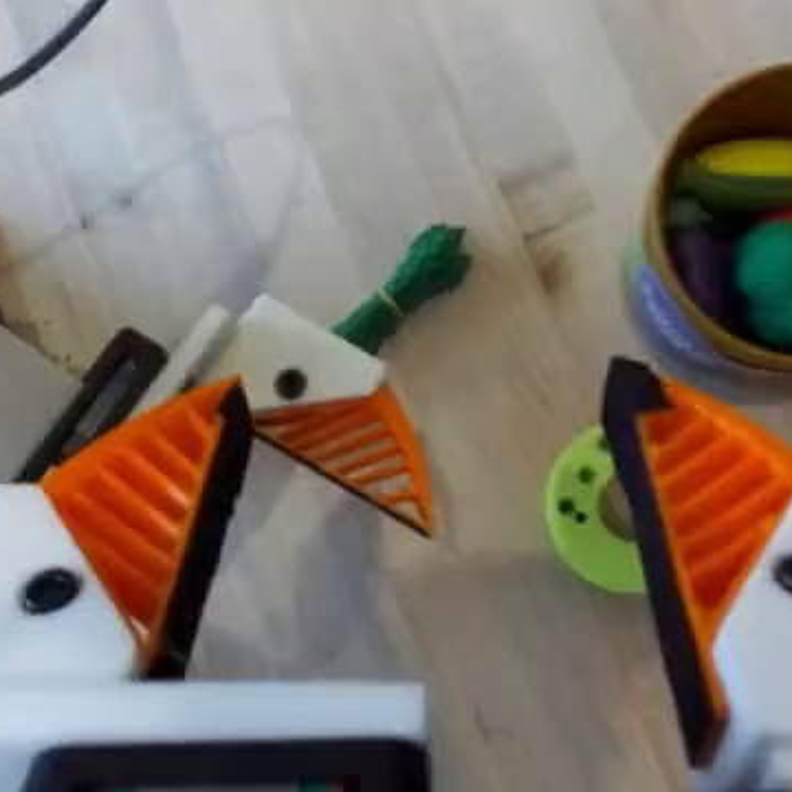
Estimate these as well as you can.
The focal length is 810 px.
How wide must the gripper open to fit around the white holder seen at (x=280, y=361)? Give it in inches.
1.6 in.

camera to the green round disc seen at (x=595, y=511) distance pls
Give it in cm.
40.3 cm.

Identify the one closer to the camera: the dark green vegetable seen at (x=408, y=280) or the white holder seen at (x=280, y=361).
The white holder.

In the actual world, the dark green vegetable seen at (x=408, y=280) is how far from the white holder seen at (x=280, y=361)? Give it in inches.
6.8 in.

